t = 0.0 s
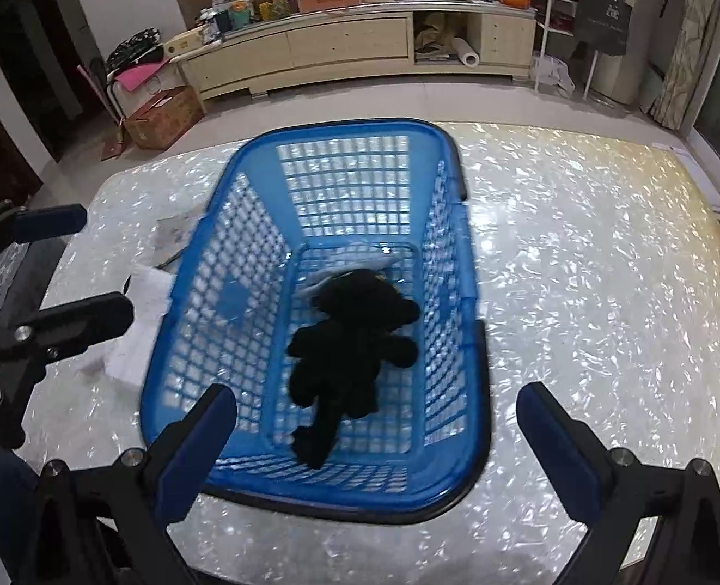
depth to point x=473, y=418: 13.0 cm
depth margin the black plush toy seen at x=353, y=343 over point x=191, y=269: 4.2 cm
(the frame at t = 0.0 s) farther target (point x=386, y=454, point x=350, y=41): Point x=350, y=41
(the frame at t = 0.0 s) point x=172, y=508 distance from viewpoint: 5.9 cm
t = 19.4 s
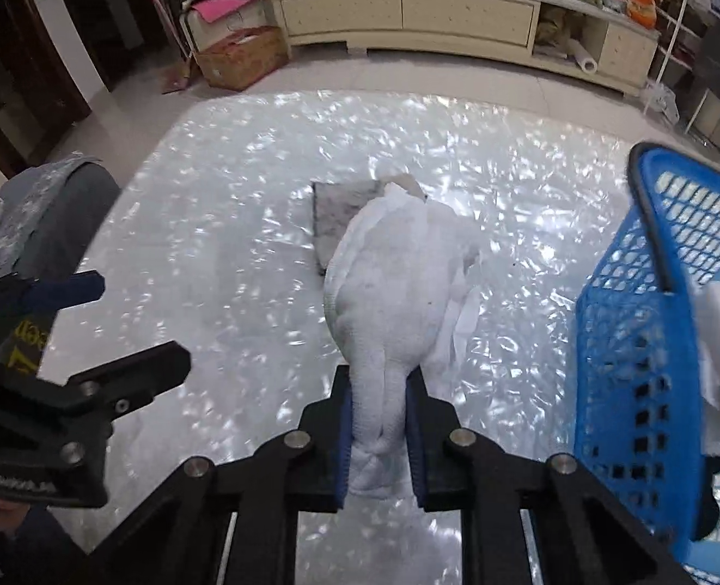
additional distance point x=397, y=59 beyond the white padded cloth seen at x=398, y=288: 108.5 cm
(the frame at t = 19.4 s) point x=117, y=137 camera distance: 136.5 cm
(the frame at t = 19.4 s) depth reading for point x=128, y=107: 153.8 cm
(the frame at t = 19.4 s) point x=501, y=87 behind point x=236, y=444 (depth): 83.3 cm
